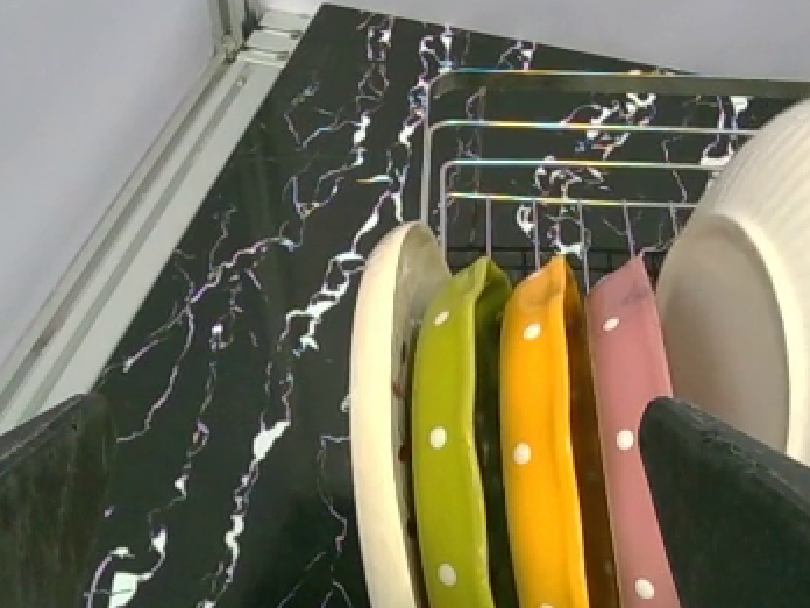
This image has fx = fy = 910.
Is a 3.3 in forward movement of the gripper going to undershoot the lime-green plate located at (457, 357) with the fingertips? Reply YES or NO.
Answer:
YES
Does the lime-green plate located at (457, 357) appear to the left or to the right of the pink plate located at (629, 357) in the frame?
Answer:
left
